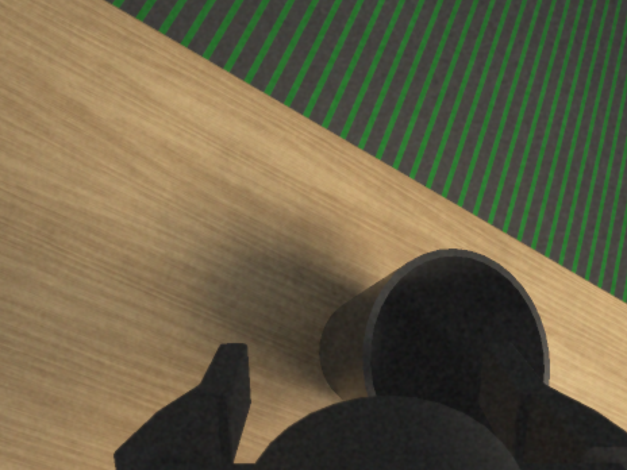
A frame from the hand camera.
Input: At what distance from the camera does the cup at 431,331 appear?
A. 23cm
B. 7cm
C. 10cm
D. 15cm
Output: A
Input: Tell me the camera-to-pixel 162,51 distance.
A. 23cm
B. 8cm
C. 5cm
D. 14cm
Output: A
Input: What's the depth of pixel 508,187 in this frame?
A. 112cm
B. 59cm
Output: A
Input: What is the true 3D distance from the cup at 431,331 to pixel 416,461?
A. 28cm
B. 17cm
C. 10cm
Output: B
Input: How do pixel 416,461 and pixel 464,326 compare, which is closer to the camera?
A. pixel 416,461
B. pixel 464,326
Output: A
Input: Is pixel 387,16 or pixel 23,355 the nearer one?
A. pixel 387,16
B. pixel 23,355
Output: B
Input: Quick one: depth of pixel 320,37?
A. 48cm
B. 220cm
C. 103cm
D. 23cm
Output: C
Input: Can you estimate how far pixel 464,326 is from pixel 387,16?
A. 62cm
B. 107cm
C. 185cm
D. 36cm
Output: B
